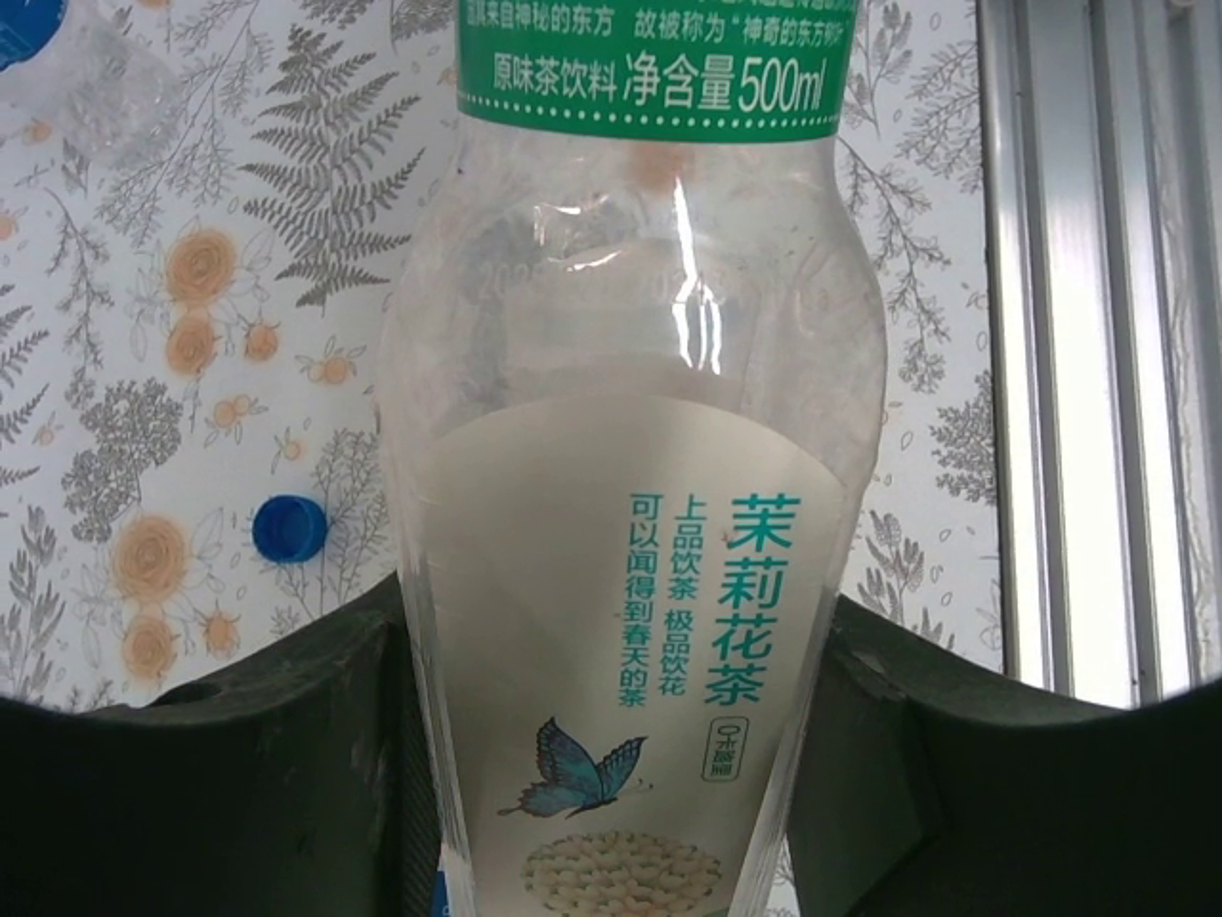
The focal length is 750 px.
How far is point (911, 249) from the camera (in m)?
0.314
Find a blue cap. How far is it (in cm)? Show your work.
Location: (291, 524)
Opposite edges: (252, 529), (327, 529)
Size in pixels = 327 - 252 = 75 px
Physical size: about 3.3 cm
Depth = focal length * physical size / size in pixels = 750 * 3.3 / 75 = 33.0 cm
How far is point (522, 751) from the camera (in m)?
0.092
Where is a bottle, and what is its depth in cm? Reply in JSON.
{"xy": [634, 354], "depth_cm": 6.9}
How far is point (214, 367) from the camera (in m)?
0.367
